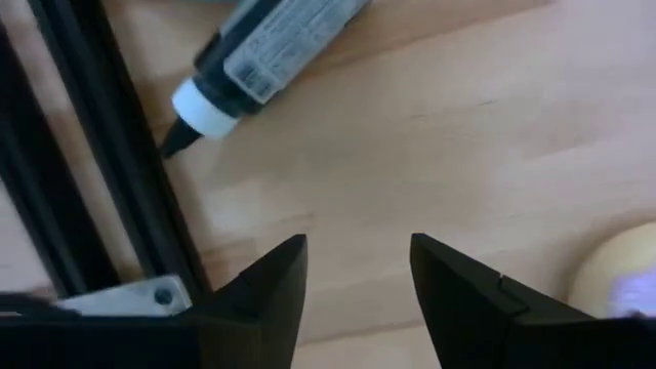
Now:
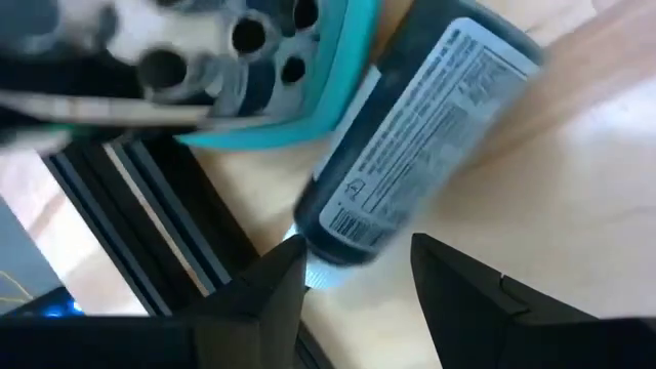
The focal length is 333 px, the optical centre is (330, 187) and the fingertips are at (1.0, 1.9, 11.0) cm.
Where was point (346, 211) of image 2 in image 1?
[248, 60]
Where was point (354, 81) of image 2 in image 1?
out of view
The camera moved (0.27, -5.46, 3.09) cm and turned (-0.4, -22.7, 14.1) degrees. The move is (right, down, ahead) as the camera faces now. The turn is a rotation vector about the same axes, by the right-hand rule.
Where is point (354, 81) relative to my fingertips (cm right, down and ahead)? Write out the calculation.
Match in image 1: out of view, so can't triangulate
Estimated depth ≈ 9.1 cm
Right of the camera = (x − centre x) × depth ÷ focal length = (354 − 330) × 9.1 ÷ 333 = 0.7 cm
Down from the camera = (y − centre y) × depth ÷ focal length = (81 − 187) × 9.1 ÷ 333 = -2.9 cm
Offset = (right, down, depth) − fingertips = (0.7, -2.9, 9.1) − (1.0, 1.9, 11.0) = (-0.3, -4.8, -1.9) cm
Between the fingers? no
